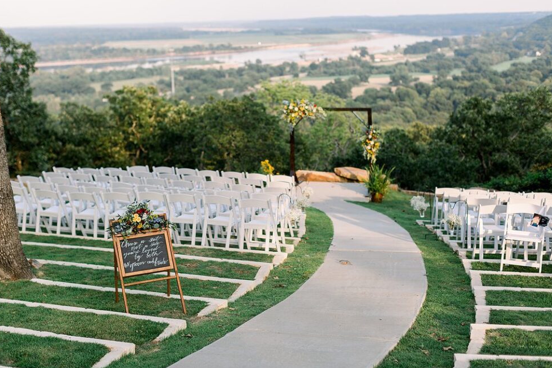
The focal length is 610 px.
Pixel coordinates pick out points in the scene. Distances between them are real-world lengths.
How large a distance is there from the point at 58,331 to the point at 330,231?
22.2ft

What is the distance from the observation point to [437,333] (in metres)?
6.40

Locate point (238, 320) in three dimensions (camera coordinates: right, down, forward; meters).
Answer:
(-0.42, 1.51, 6.77)

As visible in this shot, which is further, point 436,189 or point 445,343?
point 436,189

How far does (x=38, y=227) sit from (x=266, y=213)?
441 cm

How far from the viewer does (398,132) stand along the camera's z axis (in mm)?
29466

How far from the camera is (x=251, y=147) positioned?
2789cm

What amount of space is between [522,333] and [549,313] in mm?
930

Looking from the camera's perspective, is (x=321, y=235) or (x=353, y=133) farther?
(x=353, y=133)

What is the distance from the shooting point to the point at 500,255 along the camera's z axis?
10048 mm

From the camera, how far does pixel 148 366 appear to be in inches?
215

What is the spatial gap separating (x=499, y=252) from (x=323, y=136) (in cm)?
3653

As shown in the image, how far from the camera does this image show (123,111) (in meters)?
30.1

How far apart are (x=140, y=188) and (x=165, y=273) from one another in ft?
14.0

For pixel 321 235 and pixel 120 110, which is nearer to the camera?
pixel 321 235

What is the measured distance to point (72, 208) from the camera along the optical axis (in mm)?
11577

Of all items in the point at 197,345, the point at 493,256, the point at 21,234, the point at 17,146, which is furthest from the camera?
the point at 17,146

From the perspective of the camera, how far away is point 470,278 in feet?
27.7

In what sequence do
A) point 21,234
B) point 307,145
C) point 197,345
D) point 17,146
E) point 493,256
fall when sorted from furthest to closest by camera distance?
point 307,145
point 17,146
point 21,234
point 493,256
point 197,345

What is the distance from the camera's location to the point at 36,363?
215 inches

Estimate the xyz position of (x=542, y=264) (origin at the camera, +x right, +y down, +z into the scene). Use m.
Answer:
(4.00, 1.20, 9.14)

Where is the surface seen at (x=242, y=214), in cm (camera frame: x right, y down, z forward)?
(-57, 51, 1023)

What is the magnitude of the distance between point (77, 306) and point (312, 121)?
5014 centimetres
